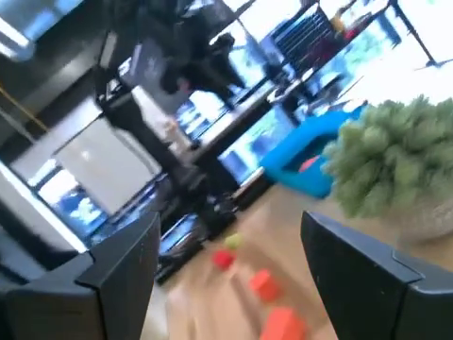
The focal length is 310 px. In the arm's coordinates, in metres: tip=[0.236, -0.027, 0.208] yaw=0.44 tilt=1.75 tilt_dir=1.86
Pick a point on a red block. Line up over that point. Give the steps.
Red block: at (286, 325)
Where the gripper would land: below the picture
Offset right in the picture ≈ -0.053 m
Offset up in the picture ≈ 0.200 m
Picture right, in the arm's axes = (cos(yaw), sin(yaw)) = (cos(0.44), sin(0.44)) = (0.905, 0.426)
Picture up, in the arm's axes = (-sin(yaw), cos(yaw)) = (-0.426, 0.905)
Move = offset right × picture right + offset up × picture up = -0.053 × (0.905, 0.426) + 0.200 × (-0.426, 0.905) = (-0.133, 0.158) m
New position = tip + move = (0.236, -0.027) + (-0.133, 0.158) = (0.103, 0.131) m
Length of the move = √((-0.133)² + 0.158²) = 0.207 m
Lined up before the move (within 0.02 m)? 0.207 ≥ 0.02, so no
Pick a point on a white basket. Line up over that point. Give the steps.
White basket: at (432, 218)
Where the gripper would land: below the picture
Offset right in the picture ≈ 0.127 m
Offset up in the picture ≈ 0.176 m
Picture right, in the arm's axes = (cos(yaw), sin(yaw)) = (cos(0.44), sin(0.44)) = (0.905, 0.426)
Picture up, in the arm's axes = (-sin(yaw), cos(yaw)) = (-0.426, 0.905)
Move = offset right × picture right + offset up × picture up = 0.127 × (0.905, 0.426) + 0.176 × (-0.426, 0.905) = (0.040, 0.213) m
New position = tip + move = (0.236, -0.027) + (0.040, 0.213) = (0.276, 0.186) m
Length of the move = √(0.040² + 0.213²) = 0.217 m
Lined up before the move (within 0.02 m)? 0.217 ≥ 0.02, so no
